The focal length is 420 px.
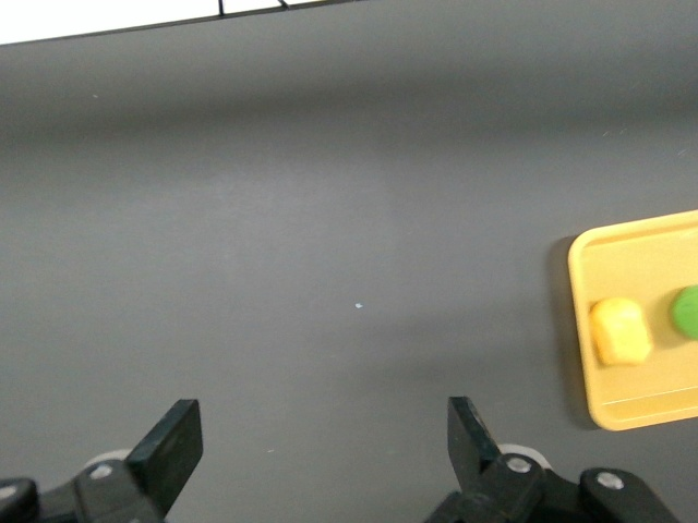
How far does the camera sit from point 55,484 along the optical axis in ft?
1.821

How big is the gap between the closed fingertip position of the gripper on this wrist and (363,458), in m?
0.447

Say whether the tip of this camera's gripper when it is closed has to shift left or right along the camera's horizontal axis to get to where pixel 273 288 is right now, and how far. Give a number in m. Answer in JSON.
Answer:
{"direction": "left", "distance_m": 0.093}

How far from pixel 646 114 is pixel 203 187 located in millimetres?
587

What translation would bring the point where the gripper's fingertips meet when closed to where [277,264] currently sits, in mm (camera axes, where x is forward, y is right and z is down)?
(385, -87, -65)

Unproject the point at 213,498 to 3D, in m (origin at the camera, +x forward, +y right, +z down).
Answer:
(0.562, -0.187, 0.312)

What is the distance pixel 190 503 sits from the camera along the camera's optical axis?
1.843ft

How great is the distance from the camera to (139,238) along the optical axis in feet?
1.778

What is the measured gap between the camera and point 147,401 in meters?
0.553

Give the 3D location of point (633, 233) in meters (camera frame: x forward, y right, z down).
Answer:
(0.540, 0.362, -0.042)

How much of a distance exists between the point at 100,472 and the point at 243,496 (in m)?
0.534

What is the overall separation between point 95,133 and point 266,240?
25.6 cm

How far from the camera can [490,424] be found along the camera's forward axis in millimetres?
567

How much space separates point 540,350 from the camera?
0.564m

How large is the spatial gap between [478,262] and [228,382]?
0.365 m

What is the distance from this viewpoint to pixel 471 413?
5.34 inches

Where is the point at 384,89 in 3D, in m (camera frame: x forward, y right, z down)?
(0.541, 0.041, -0.227)

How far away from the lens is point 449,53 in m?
0.541

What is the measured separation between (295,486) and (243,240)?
33.6 centimetres

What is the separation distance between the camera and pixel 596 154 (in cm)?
55.2

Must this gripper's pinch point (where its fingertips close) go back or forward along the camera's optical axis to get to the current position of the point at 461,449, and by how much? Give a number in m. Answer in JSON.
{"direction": "back", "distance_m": 0.032}

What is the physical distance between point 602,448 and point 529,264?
0.902 ft
